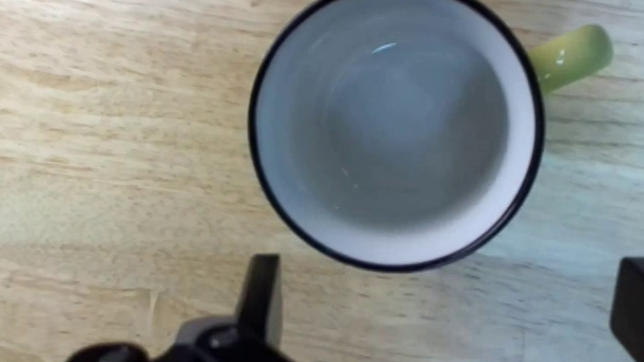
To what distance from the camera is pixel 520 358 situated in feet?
0.942

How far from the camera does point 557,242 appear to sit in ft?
0.912

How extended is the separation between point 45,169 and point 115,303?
78 millimetres

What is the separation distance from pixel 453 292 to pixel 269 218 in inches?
3.74

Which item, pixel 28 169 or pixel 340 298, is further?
pixel 28 169

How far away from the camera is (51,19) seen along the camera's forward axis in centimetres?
31.5

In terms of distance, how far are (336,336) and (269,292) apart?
0.181m

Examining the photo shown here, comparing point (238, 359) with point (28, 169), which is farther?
point (28, 169)

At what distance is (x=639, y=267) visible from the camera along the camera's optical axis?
0.146 m

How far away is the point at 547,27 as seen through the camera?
0.269 meters

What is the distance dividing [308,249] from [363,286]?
3.2 cm

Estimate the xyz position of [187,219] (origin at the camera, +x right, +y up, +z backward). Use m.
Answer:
(-0.067, -0.019, -0.313)

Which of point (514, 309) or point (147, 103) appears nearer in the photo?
point (514, 309)

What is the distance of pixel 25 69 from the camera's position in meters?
0.321

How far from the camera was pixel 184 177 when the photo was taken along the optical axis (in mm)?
311

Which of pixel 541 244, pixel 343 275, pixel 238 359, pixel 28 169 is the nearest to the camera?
pixel 238 359

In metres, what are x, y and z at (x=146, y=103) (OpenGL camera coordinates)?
(-0.087, 0.038, -0.310)

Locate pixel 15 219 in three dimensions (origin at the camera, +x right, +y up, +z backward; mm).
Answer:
(-162, -21, -333)

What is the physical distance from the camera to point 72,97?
0.318 meters

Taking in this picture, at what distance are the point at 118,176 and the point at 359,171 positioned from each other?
4.96 inches

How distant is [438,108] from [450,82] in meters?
0.012

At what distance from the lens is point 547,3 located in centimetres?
26.8

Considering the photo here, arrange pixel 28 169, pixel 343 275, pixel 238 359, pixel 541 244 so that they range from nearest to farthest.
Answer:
pixel 238 359
pixel 541 244
pixel 343 275
pixel 28 169
